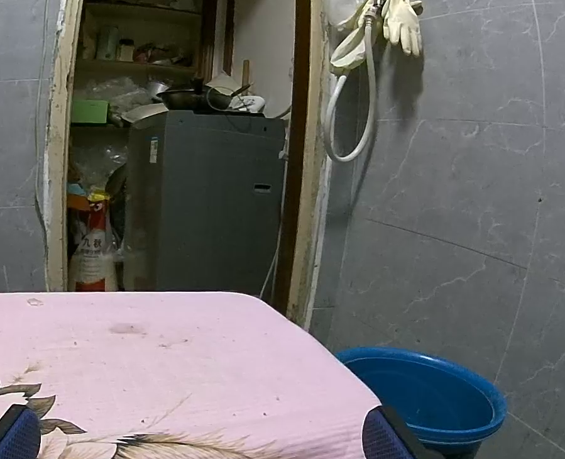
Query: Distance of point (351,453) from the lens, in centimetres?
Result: Around 23.2 centimetres
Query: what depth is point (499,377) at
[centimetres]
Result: Around 71.3 centimetres
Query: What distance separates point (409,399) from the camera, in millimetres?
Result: Around 581 millimetres
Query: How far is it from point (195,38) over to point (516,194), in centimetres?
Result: Around 203.8 centimetres
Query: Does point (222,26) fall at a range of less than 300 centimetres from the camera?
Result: Yes
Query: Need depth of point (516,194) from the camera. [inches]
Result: Around 28.5 inches
